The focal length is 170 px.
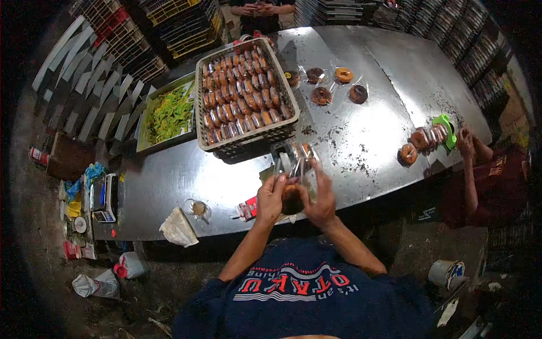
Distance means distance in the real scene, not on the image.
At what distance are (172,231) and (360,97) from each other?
109.4 cm

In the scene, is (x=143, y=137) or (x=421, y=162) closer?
(x=421, y=162)

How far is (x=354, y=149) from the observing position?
0.679 m

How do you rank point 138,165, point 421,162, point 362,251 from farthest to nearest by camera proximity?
point 138,165 → point 421,162 → point 362,251

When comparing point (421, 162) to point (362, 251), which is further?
point (421, 162)

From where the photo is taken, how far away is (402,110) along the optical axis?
686mm

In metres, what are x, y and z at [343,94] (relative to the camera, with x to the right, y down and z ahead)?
(0.332, -0.368, 0.739)

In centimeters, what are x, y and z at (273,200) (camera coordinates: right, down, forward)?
(-0.2, 6.8, 39.4)

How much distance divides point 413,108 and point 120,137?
168.5 cm

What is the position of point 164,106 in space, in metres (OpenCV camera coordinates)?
(-0.634, -0.364, 0.798)

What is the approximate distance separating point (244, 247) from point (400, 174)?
0.696m

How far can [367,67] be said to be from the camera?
0.749 m

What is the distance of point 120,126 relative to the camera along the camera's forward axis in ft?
2.283

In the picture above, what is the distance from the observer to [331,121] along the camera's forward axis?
725 mm

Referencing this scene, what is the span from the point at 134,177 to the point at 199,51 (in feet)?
3.563

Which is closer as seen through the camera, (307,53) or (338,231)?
(338,231)

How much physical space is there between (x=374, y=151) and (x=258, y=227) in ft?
1.917

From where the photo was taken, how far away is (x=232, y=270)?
15.42 inches

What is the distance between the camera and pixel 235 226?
658 millimetres

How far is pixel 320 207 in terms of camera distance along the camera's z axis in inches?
14.77

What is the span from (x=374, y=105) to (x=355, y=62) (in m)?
0.294

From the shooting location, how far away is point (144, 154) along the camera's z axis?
0.771 meters

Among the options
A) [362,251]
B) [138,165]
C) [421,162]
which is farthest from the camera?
[138,165]
